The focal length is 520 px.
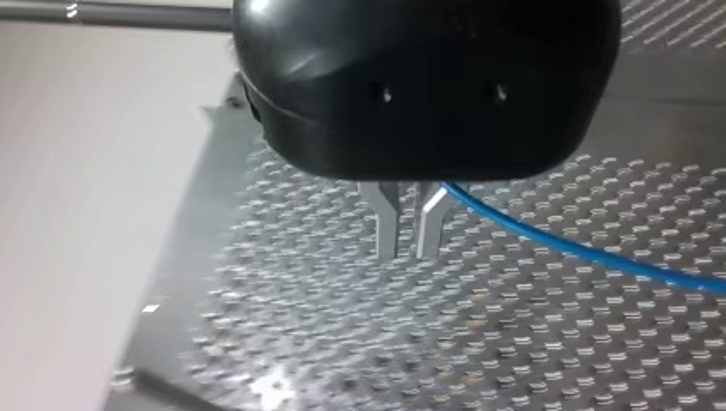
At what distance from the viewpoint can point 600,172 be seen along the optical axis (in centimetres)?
41.3

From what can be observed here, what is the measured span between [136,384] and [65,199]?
19.9 centimetres

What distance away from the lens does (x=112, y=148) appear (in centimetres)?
50.7

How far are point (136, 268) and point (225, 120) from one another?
155mm

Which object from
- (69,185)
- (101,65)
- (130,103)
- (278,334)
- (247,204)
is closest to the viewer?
(278,334)

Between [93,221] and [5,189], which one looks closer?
[93,221]

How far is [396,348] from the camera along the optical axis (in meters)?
0.364

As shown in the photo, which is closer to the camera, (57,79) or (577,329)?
(577,329)

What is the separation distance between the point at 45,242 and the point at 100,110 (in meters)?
0.163

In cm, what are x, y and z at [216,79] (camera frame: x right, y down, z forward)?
(-16.2, -15.1, 55.4)

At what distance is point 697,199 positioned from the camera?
392 mm

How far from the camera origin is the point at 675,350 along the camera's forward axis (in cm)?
34.2

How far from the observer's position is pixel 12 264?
1.442 ft

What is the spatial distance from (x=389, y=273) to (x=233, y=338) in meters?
0.124

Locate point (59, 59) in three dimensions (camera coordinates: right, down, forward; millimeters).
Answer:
(-354, -186, 595)

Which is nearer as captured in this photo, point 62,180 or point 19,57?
point 62,180

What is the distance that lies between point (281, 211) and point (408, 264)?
0.379 ft

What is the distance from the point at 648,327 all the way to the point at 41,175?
1.746 ft

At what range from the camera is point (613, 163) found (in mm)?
416

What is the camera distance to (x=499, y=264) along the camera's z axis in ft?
1.264

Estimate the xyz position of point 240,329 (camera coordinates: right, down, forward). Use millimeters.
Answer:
(-95, 80, 385)

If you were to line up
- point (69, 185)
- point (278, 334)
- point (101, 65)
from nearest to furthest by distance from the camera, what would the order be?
point (278, 334) → point (69, 185) → point (101, 65)

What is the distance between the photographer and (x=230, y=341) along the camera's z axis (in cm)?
38.1
